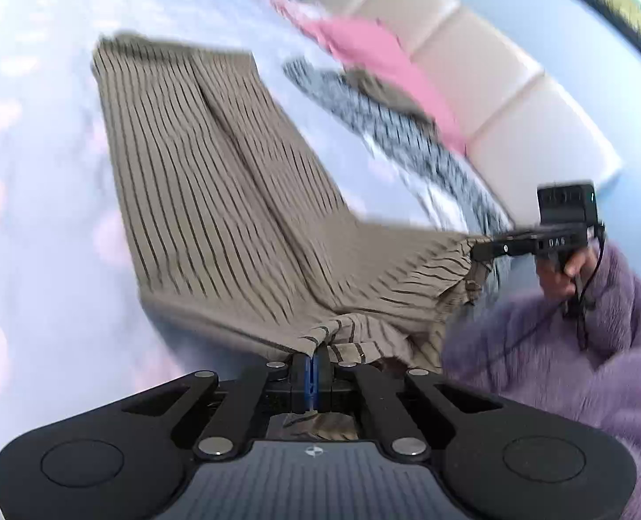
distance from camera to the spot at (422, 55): 46.3 inches
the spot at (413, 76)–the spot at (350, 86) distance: 19.8 inches
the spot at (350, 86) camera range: 29.1 inches
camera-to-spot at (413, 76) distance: 42.1 inches
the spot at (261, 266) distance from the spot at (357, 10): 65.0 inches
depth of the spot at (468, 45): 40.5 inches
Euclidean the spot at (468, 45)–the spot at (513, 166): 21.0 inches
